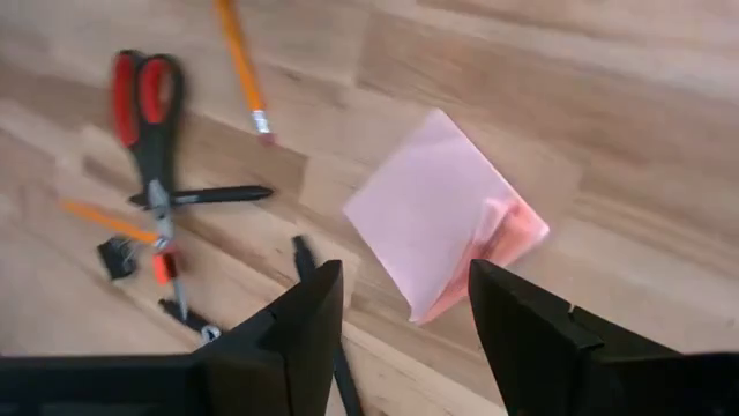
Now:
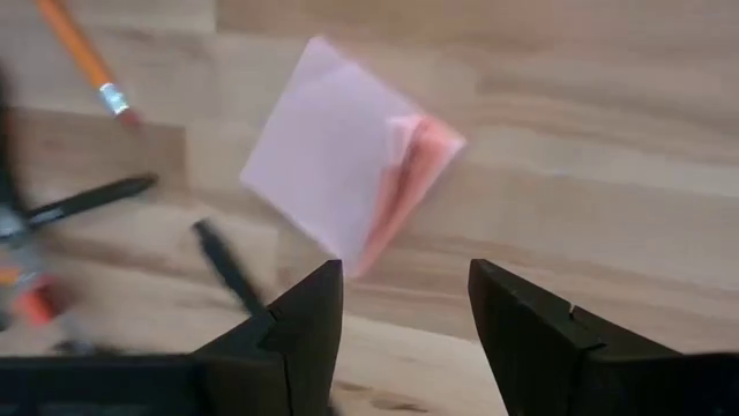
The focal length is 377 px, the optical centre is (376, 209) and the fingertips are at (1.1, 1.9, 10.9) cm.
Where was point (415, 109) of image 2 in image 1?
[510, 194]
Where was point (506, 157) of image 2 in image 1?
[590, 257]
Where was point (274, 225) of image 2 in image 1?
[359, 255]
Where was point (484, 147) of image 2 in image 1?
[569, 240]
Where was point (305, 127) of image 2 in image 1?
[409, 183]
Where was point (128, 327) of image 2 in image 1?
[219, 303]
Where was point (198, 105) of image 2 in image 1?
[324, 142]
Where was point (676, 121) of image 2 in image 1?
out of view
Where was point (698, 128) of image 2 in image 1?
out of view
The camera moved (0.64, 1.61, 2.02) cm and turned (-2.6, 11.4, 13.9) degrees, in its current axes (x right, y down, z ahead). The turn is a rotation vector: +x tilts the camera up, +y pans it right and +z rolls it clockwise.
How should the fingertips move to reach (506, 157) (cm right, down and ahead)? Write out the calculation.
In image 1: (590, 257)
Lens distortion: small
With the camera's turn undone = (590, 257) rotated by (2.6, -11.4, -13.9) degrees = (503, 197)
Disparity in y = 197 - 157 = 40 px
Pixels from centre = 197 - 209 = -12 px
Depth = (focal length × move down - pixels from centre × move ahead) / disparity = (377 × 1.61 - (-12) × 2.02) / 40 = (606.97 - (-24.24)) / 40 = 631.21 / 40 = 15.8 cm
Right of the camera = (x - centre x) × depth / focal length = (506 - 376) × 15.8 / 377 = 5.4 cm
Down from the camera = (y - centre y) × depth / focal length = (157 - 209) × 15.8 / 377 = -2.2 cm
From the fingertips = (right, down, depth) - fingertips = (5.4, -2.2, 15.8) - (1.1, 1.9, 10.9) = (4.3, -4.1, 4.9) cm
Between the fingers? no
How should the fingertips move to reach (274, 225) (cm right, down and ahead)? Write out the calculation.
In image 1: (359, 255)
Lens distortion: small
With the camera's turn undone = (359, 255) rotated by (2.6, -11.4, -13.9) degrees = (293, 251)
Disparity in y = 251 - 225 = 26 px
Pixels from centre = 251 - 209 = 42 px
Depth = (focal length × move down - pixels from centre × move ahead) / disparity = (377 × 1.61 - 42 × 2.02) / 26 = (606.97 - 84.84) / 26 = 522.13 / 26 = 20.1 cm
Right of the camera = (x - centre x) × depth / focal length = (274 - 376) × 20.1 / 377 = -5.4 cm
Down from the camera = (y - centre y) × depth / focal length = (225 - 209) × 20.1 / 377 = 0.9 cm
From the fingertips = (right, down, depth) - fingertips = (-5.4, 0.9, 20.1) - (1.1, 1.9, 10.9) = (-6.5, -1.0, 9.2) cm
Between the fingers? no
